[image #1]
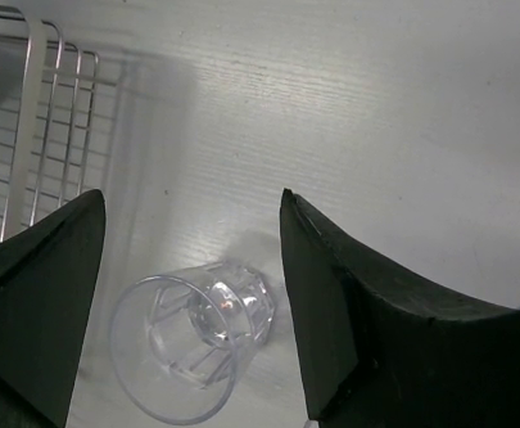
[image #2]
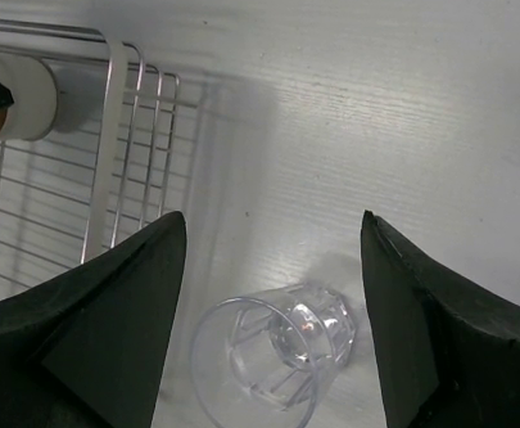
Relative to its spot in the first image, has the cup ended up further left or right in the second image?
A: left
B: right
B

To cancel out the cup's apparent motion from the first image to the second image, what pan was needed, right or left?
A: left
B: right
B

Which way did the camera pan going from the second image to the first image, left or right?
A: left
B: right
B

